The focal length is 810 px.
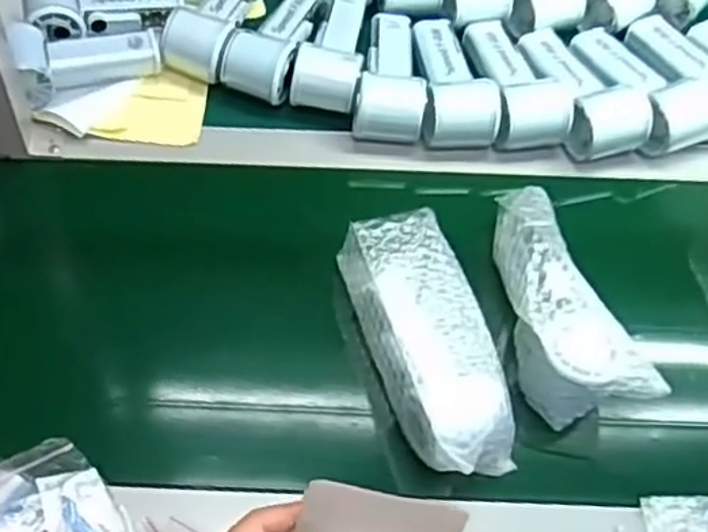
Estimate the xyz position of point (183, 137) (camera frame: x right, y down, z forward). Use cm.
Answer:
(-15.7, -11.7, 73.9)

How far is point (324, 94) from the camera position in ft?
2.437

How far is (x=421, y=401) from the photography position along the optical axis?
57.6 centimetres

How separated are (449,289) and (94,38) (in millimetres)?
409

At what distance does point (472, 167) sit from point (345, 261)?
0.591 feet

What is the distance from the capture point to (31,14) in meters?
0.723

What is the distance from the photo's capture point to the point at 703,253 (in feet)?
2.637

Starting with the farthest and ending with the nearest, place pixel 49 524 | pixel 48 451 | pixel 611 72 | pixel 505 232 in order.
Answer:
1. pixel 611 72
2. pixel 505 232
3. pixel 48 451
4. pixel 49 524

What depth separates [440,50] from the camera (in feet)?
2.621

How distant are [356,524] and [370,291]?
0.901 ft

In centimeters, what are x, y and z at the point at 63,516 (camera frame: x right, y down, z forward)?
(-19.6, 16.9, 51.9)

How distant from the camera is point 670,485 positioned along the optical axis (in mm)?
721

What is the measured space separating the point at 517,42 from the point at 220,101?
29.0cm

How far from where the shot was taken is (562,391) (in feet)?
2.054

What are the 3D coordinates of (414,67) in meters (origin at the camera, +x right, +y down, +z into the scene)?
(0.054, -0.185, 0.786)

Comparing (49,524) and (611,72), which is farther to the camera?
(611,72)

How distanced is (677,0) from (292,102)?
397 millimetres

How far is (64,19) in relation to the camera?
0.736m

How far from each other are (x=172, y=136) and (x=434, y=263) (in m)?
0.277

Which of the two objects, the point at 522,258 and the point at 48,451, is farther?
the point at 522,258

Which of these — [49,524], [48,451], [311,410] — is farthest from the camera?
[311,410]

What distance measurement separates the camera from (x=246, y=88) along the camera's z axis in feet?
2.444

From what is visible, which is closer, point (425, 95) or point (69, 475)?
point (69, 475)
